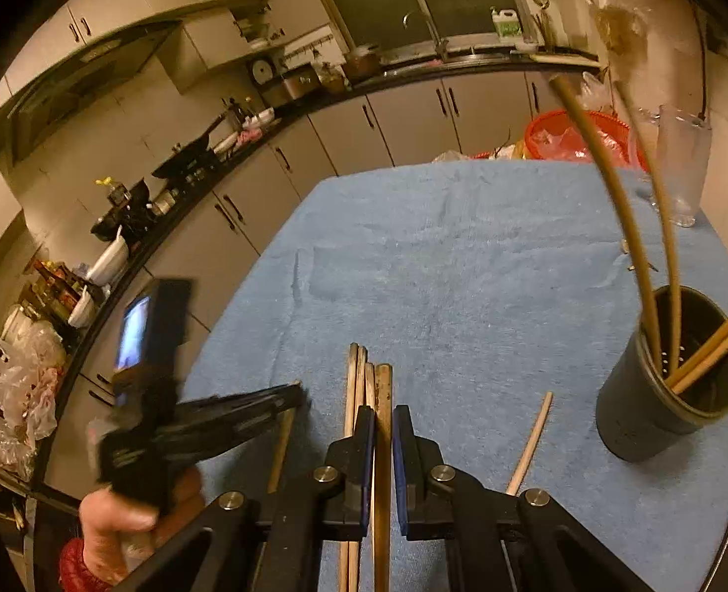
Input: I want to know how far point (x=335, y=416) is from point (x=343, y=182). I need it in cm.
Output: 45 cm
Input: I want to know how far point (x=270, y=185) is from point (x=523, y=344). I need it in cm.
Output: 130 cm
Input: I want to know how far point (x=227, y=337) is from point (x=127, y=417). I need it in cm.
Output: 28 cm
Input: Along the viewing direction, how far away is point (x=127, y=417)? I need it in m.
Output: 0.10 m
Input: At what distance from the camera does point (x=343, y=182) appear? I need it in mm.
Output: 564 mm
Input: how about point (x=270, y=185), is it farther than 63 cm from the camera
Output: Yes
